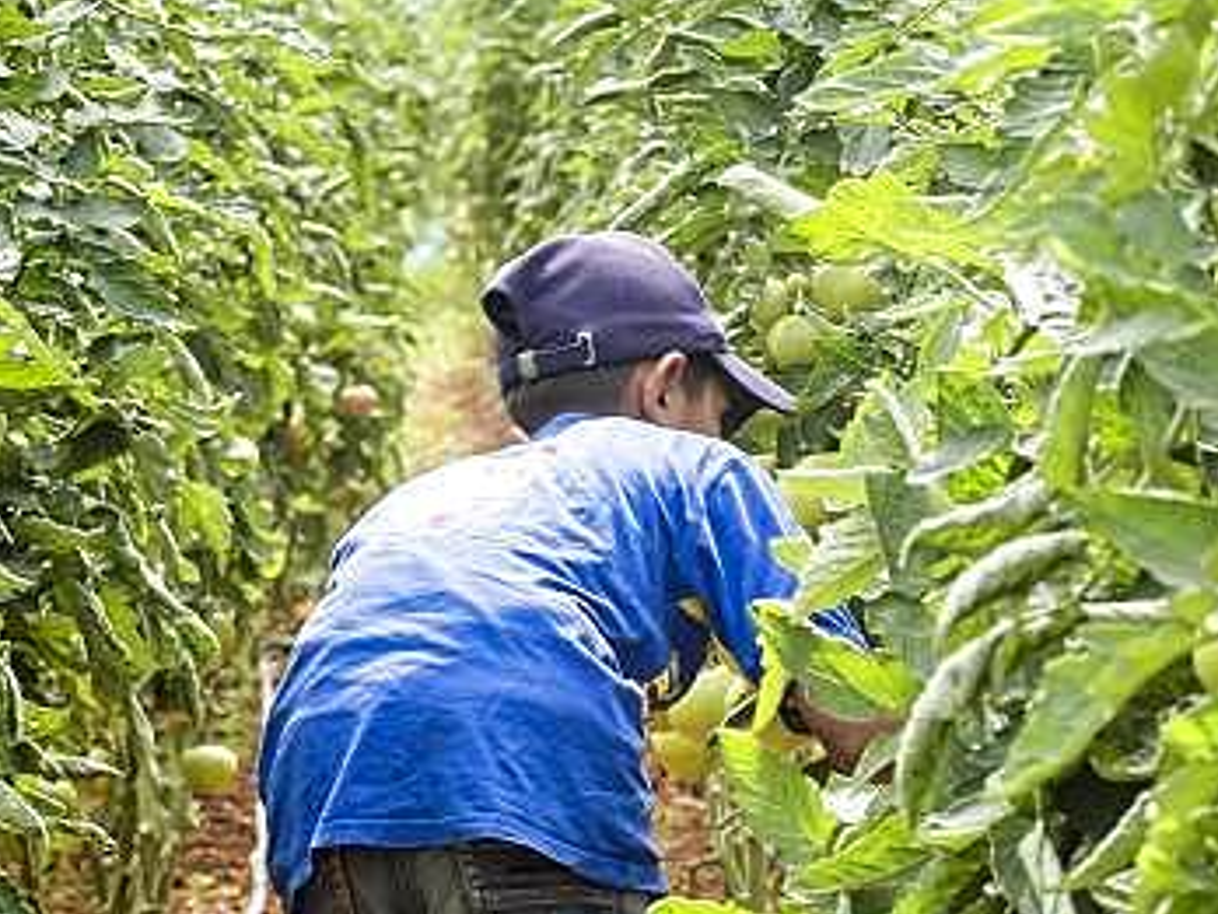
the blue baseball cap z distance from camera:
3.8 m
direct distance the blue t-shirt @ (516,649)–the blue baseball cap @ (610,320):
0.4 m
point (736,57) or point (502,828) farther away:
point (736,57)
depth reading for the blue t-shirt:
3.6 m
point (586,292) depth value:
3.8 m
